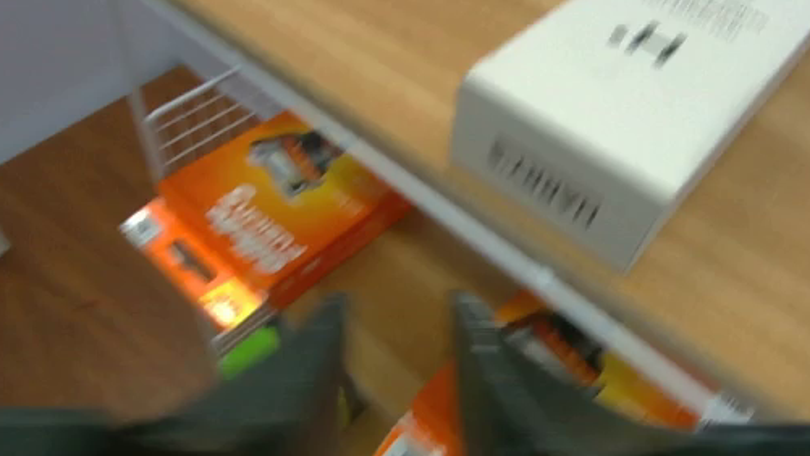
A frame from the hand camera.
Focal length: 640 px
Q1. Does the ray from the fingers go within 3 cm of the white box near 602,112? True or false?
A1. False

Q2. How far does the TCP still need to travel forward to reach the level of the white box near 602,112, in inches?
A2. ~1.3 in

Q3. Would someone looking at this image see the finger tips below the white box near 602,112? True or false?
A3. True

